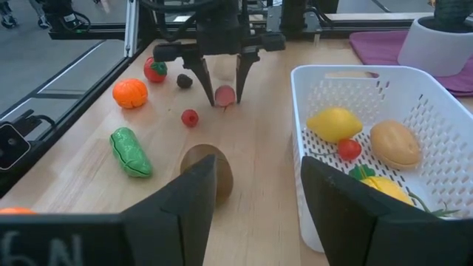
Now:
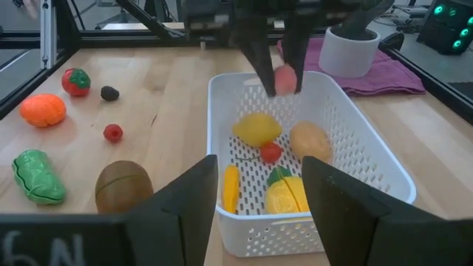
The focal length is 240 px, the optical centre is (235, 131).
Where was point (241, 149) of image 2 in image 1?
[314, 144]
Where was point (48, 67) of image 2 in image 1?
[129, 55]
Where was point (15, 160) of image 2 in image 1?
[111, 136]
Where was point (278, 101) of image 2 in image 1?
[358, 97]
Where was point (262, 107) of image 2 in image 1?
[340, 102]
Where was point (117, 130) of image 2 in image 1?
[193, 115]
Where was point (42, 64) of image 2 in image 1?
[125, 53]
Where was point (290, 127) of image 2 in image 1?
[370, 125]
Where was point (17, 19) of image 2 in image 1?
[94, 14]
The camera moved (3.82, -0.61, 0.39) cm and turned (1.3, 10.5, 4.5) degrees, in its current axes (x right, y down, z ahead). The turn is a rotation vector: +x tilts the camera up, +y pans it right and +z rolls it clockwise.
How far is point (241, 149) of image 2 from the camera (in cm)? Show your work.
Same point in image 1: (314, 144)
Lens distortion: small
With the camera's turn undone = (314, 144) rotated by (-1.3, -10.5, -4.5) degrees = (269, 145)
Disparity in x = 269 − 241 = 28 px
Pixels from centre = 269 − 235 = 34 px
Depth = (focal length × move right − pixels from centre × move ahead) / disparity = (240 × 3.82 − 34 × 0.39) / 28 = (916.8 − 13.26) / 28 = 903.54 / 28 = 32.3 cm
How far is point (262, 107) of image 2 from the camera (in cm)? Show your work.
Same point in image 1: (340, 102)
Lens distortion: small
With the camera's turn undone = (340, 102) rotated by (-1.3, -10.5, -4.5) degrees = (289, 103)
Disparity in x = 289 − 262 = 27 px
Pixels from centre = 289 − 235 = 54 px
Depth = (focal length × move right − pixels from centre × move ahead) / disparity = (240 × 3.82 − 54 × 0.39) / 27 = (916.8 − 21.06) / 27 = 895.74 / 27 = 33.2 cm
